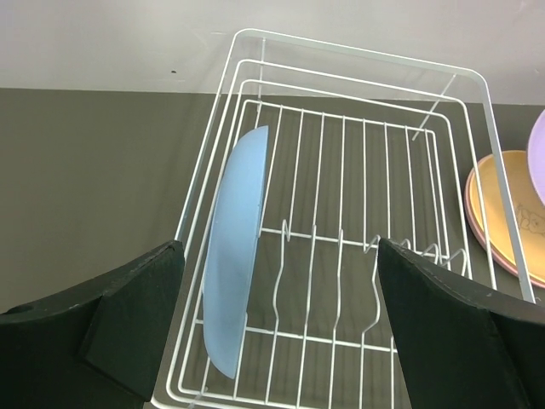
What distance is the blue plate at column 234, row 264 from the camera at in inches?
=> Approximately 7.7in
What distance is the pink plate at column 507, row 268 from the camera at in inches?
=> Approximately 15.3in
What's the minimum gripper opening that fits around the blue plate at column 234, row 264 in inches?
=> Approximately 1.2in
Give me the longest visible dimension of the blue plate at column 234, row 264. In inches, please.
=> Approximately 6.4in
Not the pixel distance, the real one: how far is the pink plate at column 507, row 268 from the blue plate at column 234, row 264 in inches?
=> Approximately 14.1in
